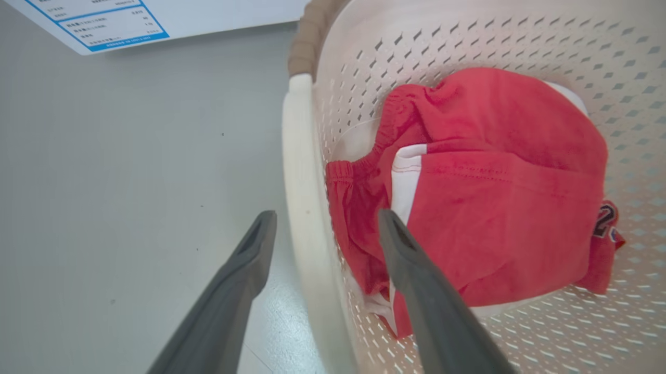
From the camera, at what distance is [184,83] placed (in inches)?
9.43

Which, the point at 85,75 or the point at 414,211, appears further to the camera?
the point at 85,75

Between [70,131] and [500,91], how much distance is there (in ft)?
1.176

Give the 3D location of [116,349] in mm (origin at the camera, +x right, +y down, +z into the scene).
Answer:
(-186, 131, 211)

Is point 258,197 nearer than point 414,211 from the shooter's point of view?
No

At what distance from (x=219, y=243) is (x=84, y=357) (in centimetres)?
15.0

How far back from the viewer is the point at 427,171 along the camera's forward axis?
0.148 meters

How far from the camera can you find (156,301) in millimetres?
220

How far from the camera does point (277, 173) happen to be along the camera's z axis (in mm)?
241

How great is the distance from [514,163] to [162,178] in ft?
0.892

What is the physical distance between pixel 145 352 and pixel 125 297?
0.051 metres

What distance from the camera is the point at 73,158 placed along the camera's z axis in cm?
22.6

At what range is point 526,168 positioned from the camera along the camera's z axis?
0.137 m

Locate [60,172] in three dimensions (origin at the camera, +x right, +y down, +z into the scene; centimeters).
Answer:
(-24.9, -2.4, 22.4)

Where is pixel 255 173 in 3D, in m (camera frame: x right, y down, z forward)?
(-0.072, -0.023, 0.240)

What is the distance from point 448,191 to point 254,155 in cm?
17.3

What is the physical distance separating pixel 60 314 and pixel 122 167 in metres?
0.139

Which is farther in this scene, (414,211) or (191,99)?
(191,99)

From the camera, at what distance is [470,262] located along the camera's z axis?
0.148 meters

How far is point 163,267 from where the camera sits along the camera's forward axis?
224 millimetres

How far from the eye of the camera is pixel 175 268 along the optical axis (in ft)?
0.737
